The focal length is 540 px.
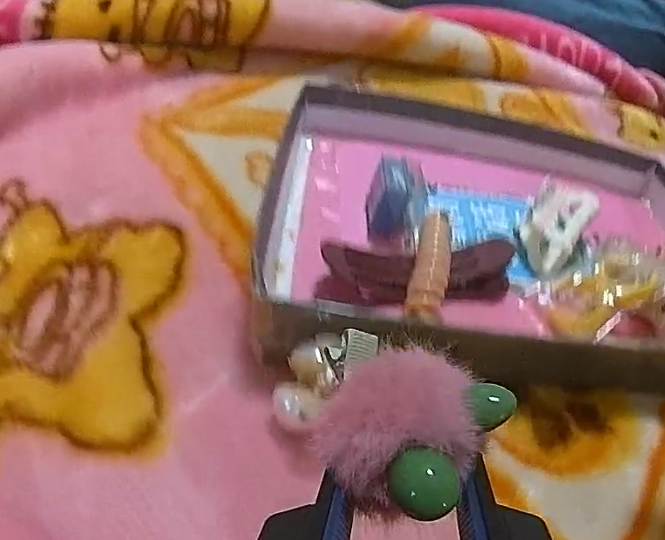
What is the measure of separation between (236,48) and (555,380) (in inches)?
16.62

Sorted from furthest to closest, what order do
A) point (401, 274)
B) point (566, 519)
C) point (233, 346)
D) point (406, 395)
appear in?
point (401, 274), point (233, 346), point (566, 519), point (406, 395)

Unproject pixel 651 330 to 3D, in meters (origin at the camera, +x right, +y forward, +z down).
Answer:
(0.187, 0.275, 0.031)

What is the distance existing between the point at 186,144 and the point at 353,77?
203 mm

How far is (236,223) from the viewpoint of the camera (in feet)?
1.02

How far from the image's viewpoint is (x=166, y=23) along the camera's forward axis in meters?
0.43

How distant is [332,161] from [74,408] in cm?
24.3

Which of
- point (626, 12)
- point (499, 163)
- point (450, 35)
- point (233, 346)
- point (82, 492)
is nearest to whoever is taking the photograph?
point (82, 492)

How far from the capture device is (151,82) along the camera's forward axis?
0.43 m

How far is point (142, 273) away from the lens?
0.27m

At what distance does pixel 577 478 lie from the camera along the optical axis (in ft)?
0.67

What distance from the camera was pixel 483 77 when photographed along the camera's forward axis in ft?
1.72

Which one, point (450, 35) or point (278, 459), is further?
point (450, 35)

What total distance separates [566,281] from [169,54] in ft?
1.28

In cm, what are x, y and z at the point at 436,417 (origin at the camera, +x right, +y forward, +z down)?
(2.1, 10.5, 3.0)

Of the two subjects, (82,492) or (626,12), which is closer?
(82,492)

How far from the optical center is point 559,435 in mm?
221

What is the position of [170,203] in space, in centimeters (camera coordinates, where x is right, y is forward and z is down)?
(-9.8, 31.5, -4.2)

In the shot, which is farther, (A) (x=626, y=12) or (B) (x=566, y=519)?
(A) (x=626, y=12)

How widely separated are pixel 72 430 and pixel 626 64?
0.66m

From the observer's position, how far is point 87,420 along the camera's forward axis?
0.623ft

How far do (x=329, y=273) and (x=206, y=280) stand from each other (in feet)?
0.21

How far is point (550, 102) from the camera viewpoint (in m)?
0.51
